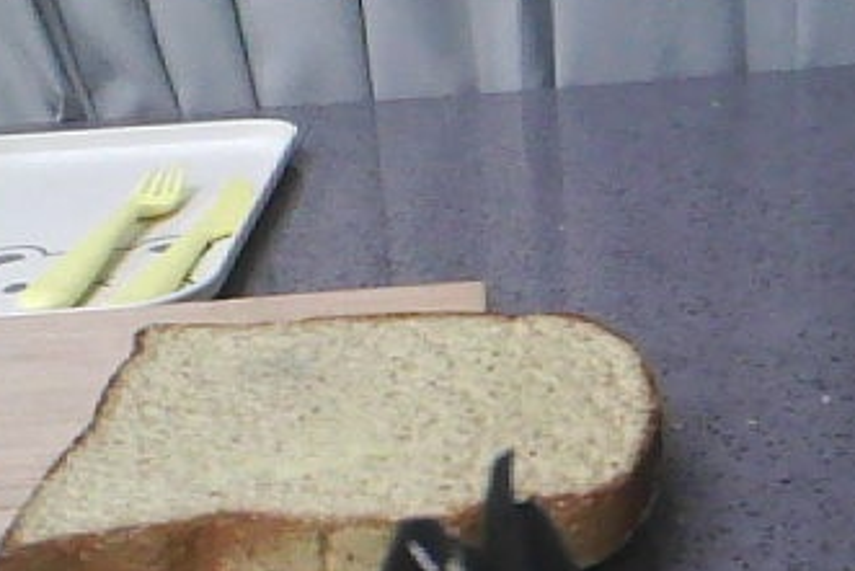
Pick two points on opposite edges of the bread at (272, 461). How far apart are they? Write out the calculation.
Actual size ≈ 14.0 cm
Edges: (44, 476), (657, 437)
Apparent size = √((657 - 44)² + (476 - 437)²) = 614 px
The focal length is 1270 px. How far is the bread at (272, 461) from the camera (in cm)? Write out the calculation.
Distance = focal length · actual size / apparent size = 1270 · 14.0 / 614 = 29.0 cm
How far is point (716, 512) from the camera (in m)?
0.317
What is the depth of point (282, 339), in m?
0.353
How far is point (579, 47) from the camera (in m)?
0.762
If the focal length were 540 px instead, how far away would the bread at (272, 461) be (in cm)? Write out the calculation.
Distance = focal length · actual size / apparent size = 540 · 14.0 / 614 = 12.3 cm
